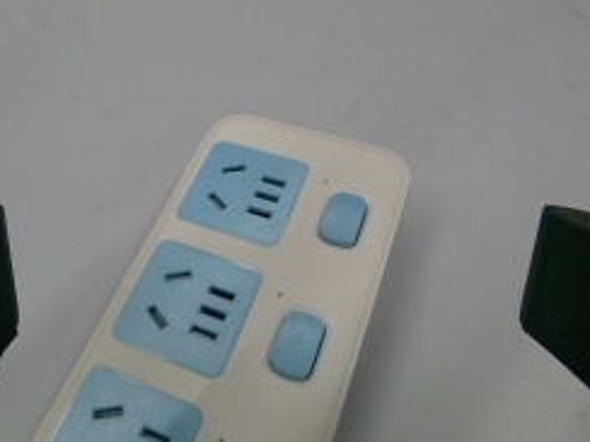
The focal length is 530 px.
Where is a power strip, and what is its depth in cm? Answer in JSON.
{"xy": [197, 411], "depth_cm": 13.6}
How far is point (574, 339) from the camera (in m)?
0.084
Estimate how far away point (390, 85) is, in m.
0.223
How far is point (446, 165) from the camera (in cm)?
19.8
